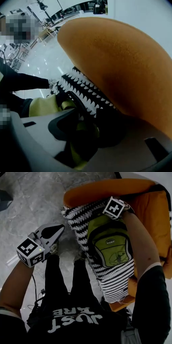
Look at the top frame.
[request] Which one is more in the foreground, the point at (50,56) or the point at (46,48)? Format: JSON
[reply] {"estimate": "point at (50,56)"}
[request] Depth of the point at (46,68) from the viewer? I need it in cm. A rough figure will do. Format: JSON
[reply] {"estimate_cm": 78}
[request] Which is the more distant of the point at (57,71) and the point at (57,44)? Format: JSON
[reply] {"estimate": "point at (57,44)"}
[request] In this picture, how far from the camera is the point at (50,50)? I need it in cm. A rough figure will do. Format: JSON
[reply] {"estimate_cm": 92}
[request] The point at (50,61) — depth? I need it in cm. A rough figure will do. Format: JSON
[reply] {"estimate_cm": 81}
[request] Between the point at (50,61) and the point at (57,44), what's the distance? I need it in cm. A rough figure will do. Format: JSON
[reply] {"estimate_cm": 47}
